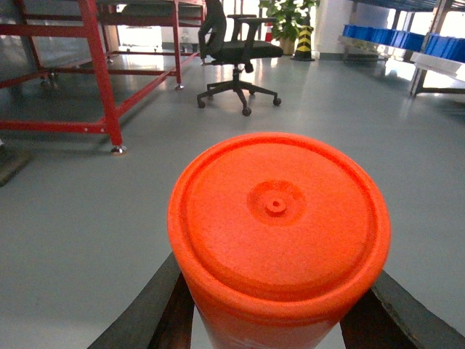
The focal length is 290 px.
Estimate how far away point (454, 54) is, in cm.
197.3
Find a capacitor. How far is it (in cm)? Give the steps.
Position in the image: (280, 226)
Edges: (169, 240), (390, 240)
Size in the image = 390 − 169 = 221 px
Real size ≈ 4.7 cm
Depth = focal length × real size / size in the image = 290 × 4.7 / 221 = 6.2 cm
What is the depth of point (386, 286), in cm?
7.0
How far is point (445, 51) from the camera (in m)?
2.037
